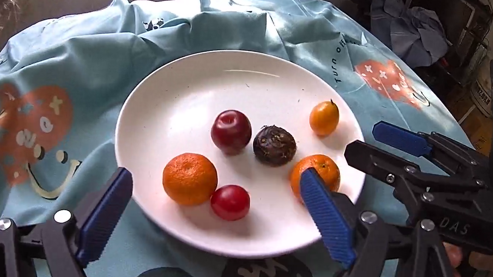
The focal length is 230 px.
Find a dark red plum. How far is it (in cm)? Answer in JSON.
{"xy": [230, 132], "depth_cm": 20.7}
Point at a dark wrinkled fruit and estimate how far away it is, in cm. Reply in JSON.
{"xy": [275, 145], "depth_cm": 21.1}
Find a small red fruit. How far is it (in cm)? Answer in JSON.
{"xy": [230, 202], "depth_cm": 16.6}
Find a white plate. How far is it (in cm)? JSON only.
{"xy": [177, 93], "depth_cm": 27.5}
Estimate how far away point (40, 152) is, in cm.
18.5
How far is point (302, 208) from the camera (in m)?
0.184
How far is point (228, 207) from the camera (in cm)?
16.5
